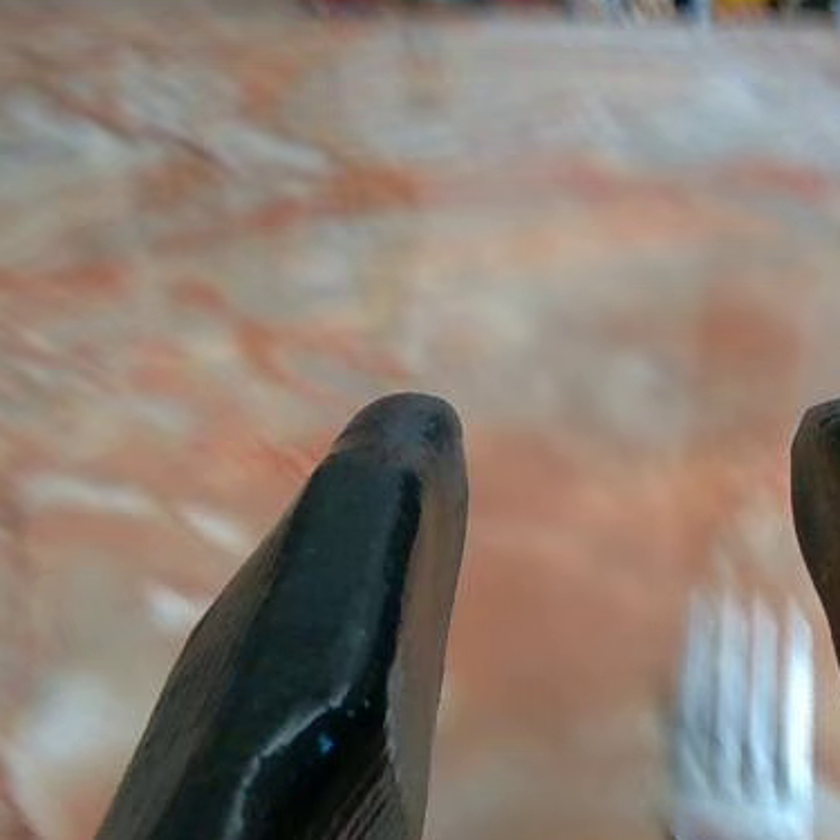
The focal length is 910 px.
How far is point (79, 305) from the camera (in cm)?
34.5
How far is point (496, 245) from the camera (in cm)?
38.4
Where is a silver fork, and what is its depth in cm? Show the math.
Location: (742, 823)
Opposite edges: (676, 800), (812, 804)
Apparent span = sqrt((812 - 676)^2 + (804 - 800)^2) = 136 px
Real span: about 2.4 cm
Distance = focal length * real span / apparent span = 910 * 2.4 / 136 = 16.1 cm
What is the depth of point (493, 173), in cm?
46.4
